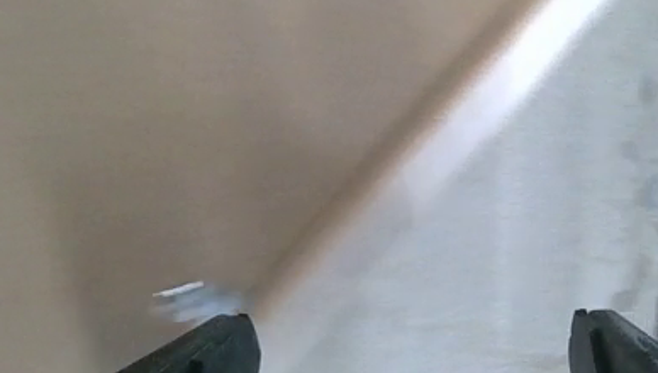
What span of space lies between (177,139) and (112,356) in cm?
5.5

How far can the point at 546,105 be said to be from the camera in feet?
0.671

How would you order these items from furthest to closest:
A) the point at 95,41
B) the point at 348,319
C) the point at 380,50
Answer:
the point at 348,319 → the point at 380,50 → the point at 95,41

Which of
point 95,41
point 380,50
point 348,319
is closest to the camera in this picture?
point 95,41

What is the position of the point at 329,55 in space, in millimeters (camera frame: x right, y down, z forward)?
(1, -30, 170)

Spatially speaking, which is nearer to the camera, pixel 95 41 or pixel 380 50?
pixel 95 41

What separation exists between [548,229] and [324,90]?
0.090 meters

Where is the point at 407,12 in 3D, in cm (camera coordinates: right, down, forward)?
(1.9, -4.1, 17.3)

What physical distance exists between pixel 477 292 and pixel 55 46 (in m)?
0.129

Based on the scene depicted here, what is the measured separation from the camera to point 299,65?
168mm

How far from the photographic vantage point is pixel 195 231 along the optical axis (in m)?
0.171

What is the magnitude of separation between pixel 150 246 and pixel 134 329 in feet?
0.074

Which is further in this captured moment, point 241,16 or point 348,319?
point 348,319

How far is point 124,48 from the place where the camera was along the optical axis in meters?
0.156

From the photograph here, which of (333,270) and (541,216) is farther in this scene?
(541,216)

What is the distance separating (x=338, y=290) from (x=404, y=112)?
0.159 ft

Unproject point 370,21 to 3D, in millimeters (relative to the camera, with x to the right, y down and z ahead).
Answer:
(10, -38, 171)

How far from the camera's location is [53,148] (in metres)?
0.156

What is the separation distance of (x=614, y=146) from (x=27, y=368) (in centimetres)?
17.1

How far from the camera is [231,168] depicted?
0.555 ft

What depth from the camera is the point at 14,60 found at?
15.0 centimetres

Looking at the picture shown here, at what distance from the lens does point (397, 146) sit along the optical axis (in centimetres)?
18.2

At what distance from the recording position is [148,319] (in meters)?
0.177
